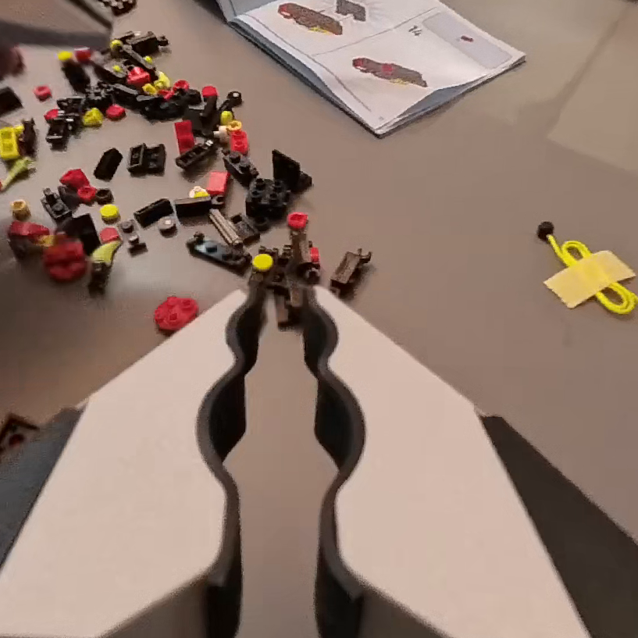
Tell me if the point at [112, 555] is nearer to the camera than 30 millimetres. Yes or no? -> No
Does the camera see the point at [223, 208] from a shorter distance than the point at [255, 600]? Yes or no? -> No
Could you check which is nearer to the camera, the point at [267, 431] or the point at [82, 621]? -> The point at [82, 621]
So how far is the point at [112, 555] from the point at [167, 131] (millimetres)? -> 280 millimetres
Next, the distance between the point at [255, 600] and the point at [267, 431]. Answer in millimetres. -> 56 millimetres
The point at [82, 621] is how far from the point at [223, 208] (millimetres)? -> 236 millimetres
